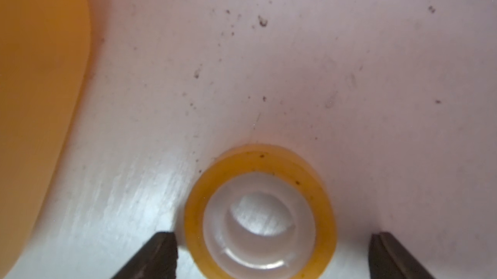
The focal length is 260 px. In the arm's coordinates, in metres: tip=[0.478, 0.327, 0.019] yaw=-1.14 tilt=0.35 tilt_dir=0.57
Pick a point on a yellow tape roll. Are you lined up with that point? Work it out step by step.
Yellow tape roll: pixel (261, 160)
Spot straight below the gripper: (282, 244)
Error right in the picture ≈ -0.007 m
Error up in the picture ≈ 0.033 m
Picture right, in the arm's axes = (cos(yaw), sin(yaw)) = (cos(-1.14), sin(-1.14)) = (0.418, -0.909)
Picture up, in the arm's axes = (-sin(yaw), cos(yaw)) = (0.909, 0.418)
Move = error right × picture right + error up × picture up = -0.007 × (0.418, -0.909) + 0.033 × (0.909, 0.418) = (0.027, 0.020) m
Goal = tip + move = (0.478, 0.327) + (0.027, 0.020) = (0.505, 0.347) m
Distance to move = √(0.027² + 0.020²) = 0.034 m
Lined up (within 0.02 m)? 0.034 ≥ 0.02, so no
